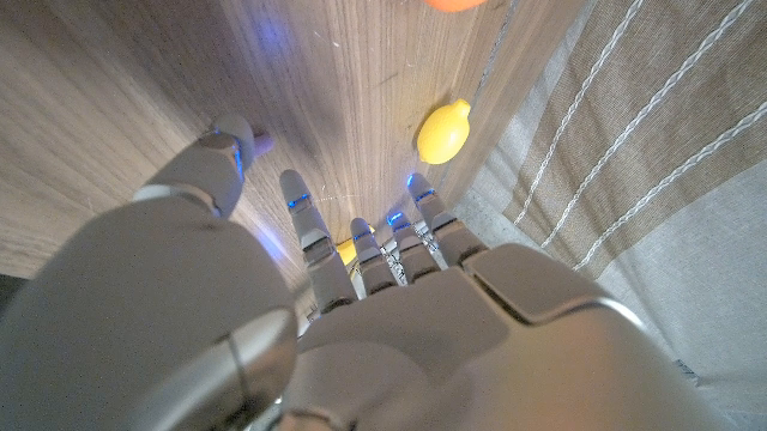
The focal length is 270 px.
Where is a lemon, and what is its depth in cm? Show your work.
Location: (444, 135)
Edges: (425, 121), (464, 140)
Size in pixels = sqrt((464 - 425)^2 + (140 - 121)^2) = 43 px
Real size: about 5.2 cm
Distance = focal length * real size / size in pixels = 270 * 5.2 / 43 = 32.7 cm
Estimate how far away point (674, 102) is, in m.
0.42
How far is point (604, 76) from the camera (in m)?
0.47
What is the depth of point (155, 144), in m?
0.14
